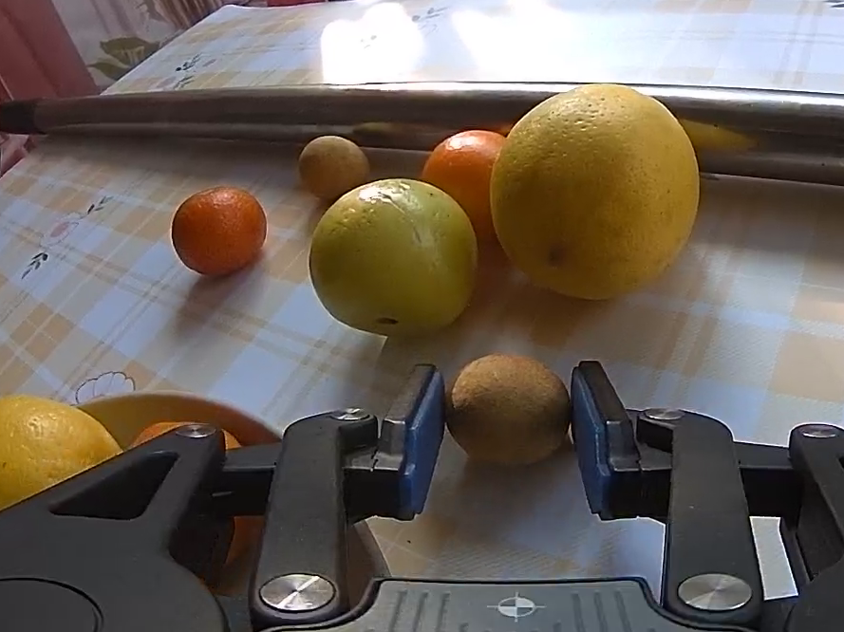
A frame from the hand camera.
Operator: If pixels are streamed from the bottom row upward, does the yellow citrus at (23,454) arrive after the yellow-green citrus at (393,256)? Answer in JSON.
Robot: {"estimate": "no"}
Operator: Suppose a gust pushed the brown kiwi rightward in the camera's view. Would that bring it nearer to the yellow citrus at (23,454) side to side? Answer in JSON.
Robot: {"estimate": "no"}
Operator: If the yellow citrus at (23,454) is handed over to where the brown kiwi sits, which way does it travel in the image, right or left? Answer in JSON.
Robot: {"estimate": "right"}
